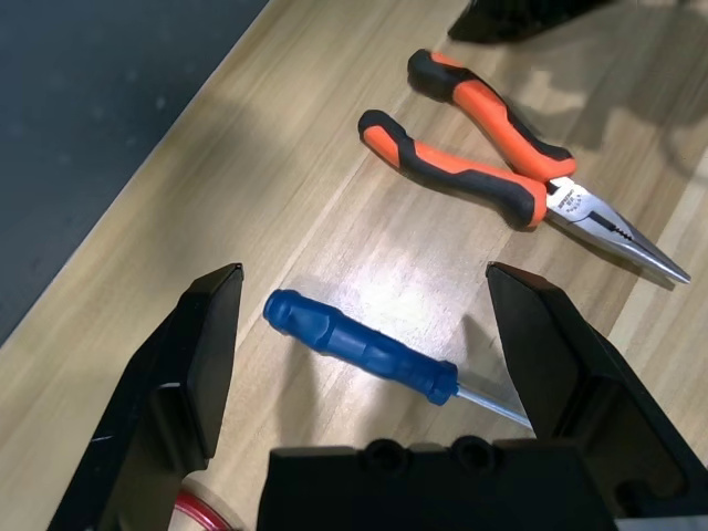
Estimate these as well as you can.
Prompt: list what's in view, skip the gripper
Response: Pliers, a screwdriver, part of something red, a black object at the top edge

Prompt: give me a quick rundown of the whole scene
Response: A wrist or gripper camera looks down at a light wood-grain surface, with black gripper jaws at the left, right and bottom. A blue-handled screwdriver lies between the jaws, and needle-nose pliers with orange and black grips are at the upper right. There's a dark area at the upper left, a bit of something red and curved at the bottom left, and part of a black object at the top edge.

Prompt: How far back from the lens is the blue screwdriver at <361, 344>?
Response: ~18.4 cm

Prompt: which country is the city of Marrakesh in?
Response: Marrakesh is in Morocco.

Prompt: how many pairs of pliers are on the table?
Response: There is one pair of pliers.

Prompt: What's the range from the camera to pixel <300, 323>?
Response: ~18.7 cm

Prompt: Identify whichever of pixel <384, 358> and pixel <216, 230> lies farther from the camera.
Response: pixel <216, 230>

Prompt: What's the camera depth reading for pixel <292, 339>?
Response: ~20.1 cm

